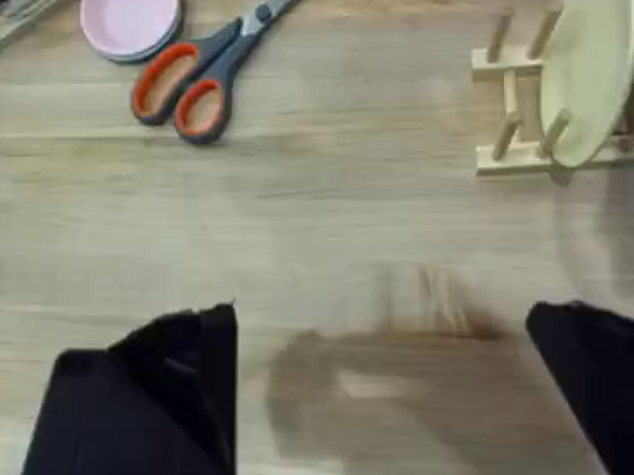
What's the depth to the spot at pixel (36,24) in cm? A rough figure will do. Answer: about 52 centimeters
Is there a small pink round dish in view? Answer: yes
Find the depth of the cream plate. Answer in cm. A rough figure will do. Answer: about 38 centimeters
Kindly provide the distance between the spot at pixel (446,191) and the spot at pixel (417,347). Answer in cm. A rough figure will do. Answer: about 11 centimeters
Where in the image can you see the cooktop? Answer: not in view
